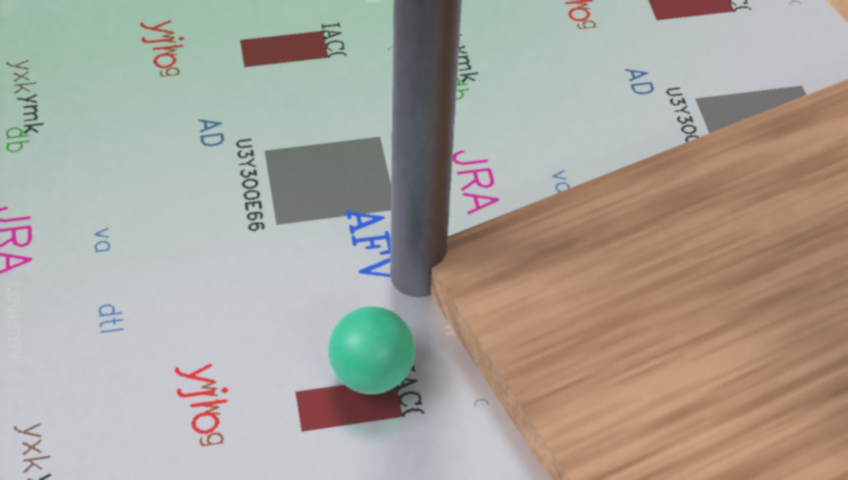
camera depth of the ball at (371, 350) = 0.492 m
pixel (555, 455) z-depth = 0.481 m
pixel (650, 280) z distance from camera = 0.526 m
